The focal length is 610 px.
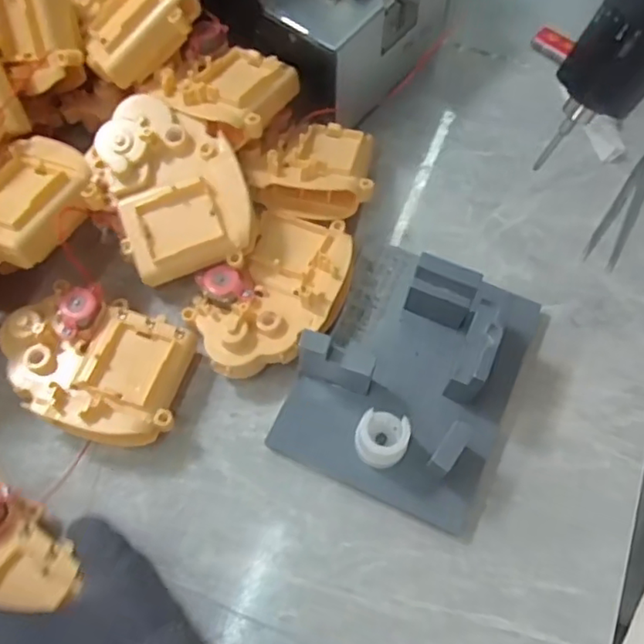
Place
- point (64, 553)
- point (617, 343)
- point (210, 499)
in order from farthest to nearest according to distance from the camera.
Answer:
point (617, 343) > point (210, 499) > point (64, 553)

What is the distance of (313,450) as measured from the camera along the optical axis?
0.321 m

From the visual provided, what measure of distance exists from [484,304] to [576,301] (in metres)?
0.078

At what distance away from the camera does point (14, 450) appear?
0.325 m

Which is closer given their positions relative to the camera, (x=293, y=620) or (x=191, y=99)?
(x=293, y=620)

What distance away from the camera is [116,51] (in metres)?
0.332

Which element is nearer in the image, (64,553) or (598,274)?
(64,553)

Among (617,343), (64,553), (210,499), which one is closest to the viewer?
(64,553)

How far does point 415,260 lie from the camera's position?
359 millimetres

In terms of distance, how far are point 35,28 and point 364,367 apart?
0.260 m

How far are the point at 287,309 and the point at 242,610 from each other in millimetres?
152

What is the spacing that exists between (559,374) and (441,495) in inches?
3.94

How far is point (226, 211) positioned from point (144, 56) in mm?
104

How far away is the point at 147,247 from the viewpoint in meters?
0.315

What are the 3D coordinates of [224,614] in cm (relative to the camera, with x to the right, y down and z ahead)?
(-4.7, 14.0, 29.0)

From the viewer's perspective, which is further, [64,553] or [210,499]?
[210,499]

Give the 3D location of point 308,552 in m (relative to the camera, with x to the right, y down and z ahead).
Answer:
(-0.007, 0.115, 0.302)

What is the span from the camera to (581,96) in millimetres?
237

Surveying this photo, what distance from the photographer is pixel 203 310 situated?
33.0 cm

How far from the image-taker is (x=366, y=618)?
29.2 centimetres

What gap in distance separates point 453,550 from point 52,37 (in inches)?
13.79

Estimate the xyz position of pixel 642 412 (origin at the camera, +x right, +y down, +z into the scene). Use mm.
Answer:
(174, 49, 329)

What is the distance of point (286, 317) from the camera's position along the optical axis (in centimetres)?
32.9
